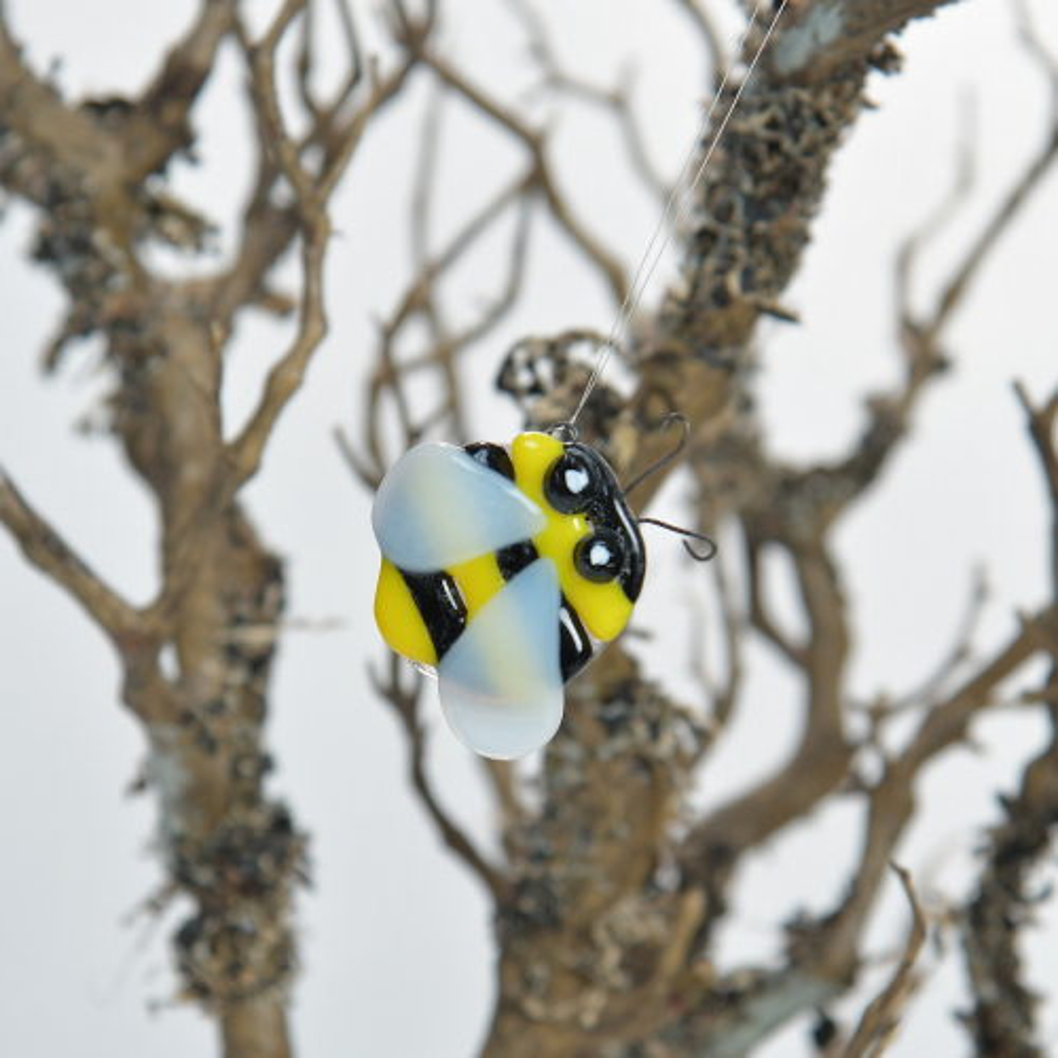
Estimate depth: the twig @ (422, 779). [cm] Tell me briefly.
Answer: Close to 41.9 cm.
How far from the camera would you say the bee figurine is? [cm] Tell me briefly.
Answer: 32.1 cm from the camera.
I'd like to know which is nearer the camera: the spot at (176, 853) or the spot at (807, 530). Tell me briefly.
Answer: The spot at (176, 853) is nearer.
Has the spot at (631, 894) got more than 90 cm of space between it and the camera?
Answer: No.
